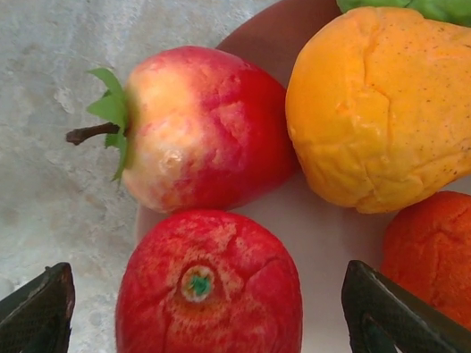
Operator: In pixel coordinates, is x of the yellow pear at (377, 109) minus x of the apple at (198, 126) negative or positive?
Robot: positive
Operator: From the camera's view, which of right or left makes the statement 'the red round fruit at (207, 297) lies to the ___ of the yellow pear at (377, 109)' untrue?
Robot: right
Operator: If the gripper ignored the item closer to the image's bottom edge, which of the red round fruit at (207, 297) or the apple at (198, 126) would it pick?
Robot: the apple
